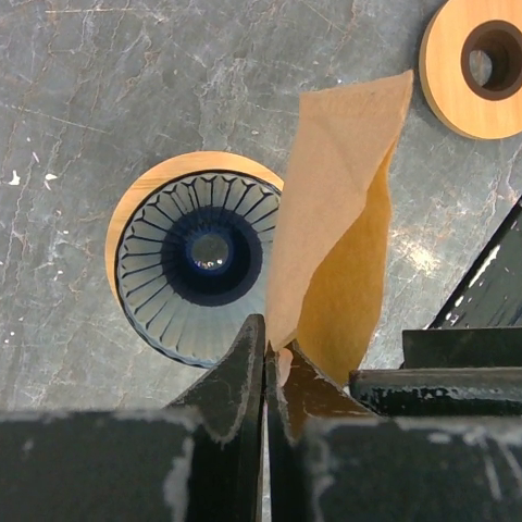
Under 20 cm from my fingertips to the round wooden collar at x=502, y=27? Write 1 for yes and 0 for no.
0
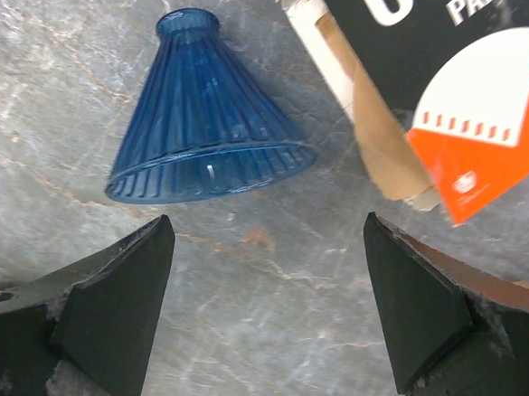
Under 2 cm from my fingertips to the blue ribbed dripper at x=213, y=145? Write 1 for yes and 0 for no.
0
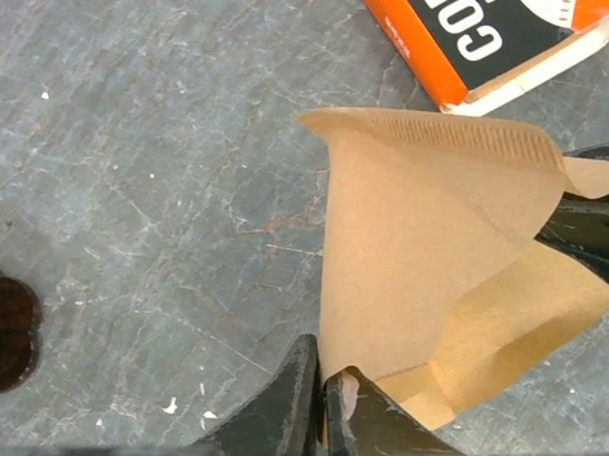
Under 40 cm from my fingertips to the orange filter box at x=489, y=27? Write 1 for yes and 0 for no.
1
